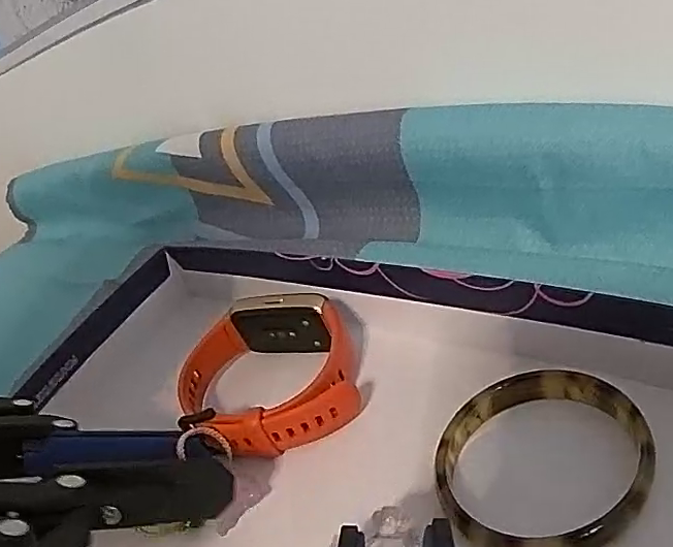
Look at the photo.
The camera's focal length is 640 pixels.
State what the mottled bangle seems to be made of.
It seems to be made of plastic or resin.
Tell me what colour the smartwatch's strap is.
The strap is orange.
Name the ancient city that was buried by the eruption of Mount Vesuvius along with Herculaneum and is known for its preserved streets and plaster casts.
That city was Pompeii.
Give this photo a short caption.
Smartwatch and bangle in a shallow box
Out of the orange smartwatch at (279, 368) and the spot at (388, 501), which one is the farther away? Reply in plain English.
The orange smartwatch at (279, 368) sits farther back.
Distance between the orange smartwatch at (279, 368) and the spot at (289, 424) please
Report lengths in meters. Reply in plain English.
Around 0.045 m, point to point.
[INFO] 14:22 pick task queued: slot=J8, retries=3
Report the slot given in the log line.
The slot is J8.
